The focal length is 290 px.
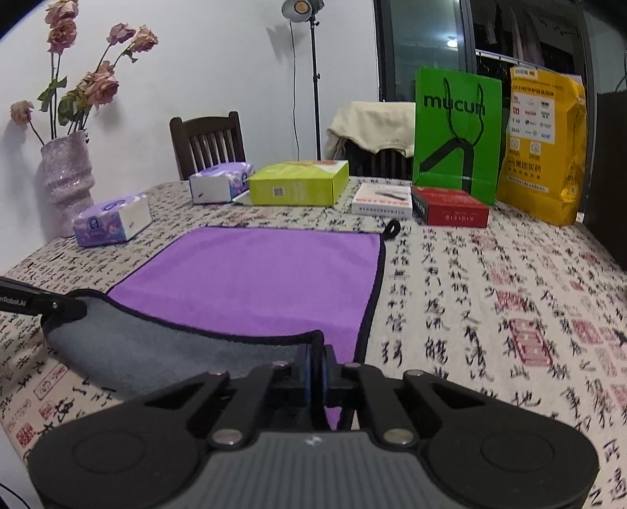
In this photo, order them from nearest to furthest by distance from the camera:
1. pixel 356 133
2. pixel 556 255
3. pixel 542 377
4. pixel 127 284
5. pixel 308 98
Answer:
pixel 542 377, pixel 127 284, pixel 556 255, pixel 356 133, pixel 308 98

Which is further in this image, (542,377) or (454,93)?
(454,93)

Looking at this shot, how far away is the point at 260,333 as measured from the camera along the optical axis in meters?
0.213

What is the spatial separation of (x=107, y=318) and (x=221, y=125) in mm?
1146

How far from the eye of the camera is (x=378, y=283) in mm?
268

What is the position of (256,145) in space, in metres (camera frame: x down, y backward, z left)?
(-0.729, -1.406, 0.315)

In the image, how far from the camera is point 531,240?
360 millimetres

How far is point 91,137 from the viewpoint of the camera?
22.12 inches

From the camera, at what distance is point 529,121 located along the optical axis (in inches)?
15.02

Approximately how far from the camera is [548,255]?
1.040 feet

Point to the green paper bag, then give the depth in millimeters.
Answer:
[457,133], 454 millimeters

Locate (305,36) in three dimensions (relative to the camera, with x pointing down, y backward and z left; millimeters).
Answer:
(-1524, -1322, 62)

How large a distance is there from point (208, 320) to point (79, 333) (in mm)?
124

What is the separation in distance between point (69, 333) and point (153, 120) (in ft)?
2.945

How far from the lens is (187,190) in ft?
2.320

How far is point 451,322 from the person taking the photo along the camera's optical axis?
22.1cm

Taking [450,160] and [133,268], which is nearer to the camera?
[133,268]

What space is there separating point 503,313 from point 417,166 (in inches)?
15.38
